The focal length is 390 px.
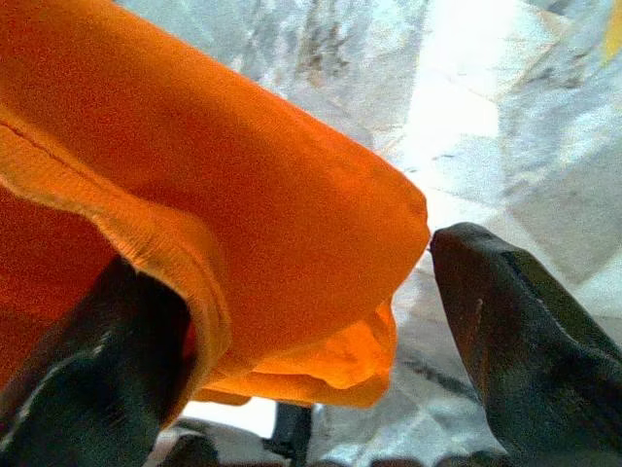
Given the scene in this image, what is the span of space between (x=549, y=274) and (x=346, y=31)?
101.5 cm

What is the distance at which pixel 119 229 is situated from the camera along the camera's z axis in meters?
0.06

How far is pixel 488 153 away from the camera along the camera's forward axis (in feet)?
2.38

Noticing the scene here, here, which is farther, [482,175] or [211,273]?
[482,175]

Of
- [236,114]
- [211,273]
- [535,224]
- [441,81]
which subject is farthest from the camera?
[441,81]

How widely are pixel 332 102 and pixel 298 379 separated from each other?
83.5 cm

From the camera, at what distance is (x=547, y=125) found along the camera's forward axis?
27.51 inches

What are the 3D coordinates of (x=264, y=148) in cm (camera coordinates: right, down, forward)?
(-1.0, -1.8, 8.8)

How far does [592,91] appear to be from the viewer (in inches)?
26.98

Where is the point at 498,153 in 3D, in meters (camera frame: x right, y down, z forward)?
(0.340, -0.140, 0.718)

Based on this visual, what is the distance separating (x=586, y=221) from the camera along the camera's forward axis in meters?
0.63

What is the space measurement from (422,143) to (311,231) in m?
0.74

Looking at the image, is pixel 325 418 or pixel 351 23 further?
pixel 351 23

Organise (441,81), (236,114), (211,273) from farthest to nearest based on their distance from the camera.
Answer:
1. (441,81)
2. (236,114)
3. (211,273)

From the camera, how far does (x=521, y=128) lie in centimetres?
71.5

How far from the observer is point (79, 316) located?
0.187 ft

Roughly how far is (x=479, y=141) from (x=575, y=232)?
0.746ft

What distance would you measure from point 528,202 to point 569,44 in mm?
318

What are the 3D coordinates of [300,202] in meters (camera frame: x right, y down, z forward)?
(-0.002, -0.006, 0.092)

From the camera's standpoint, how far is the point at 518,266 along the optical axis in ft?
0.23

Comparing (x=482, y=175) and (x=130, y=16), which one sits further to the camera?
(x=482, y=175)

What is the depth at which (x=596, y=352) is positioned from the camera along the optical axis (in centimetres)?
5.4

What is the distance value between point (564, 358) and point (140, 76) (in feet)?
0.29
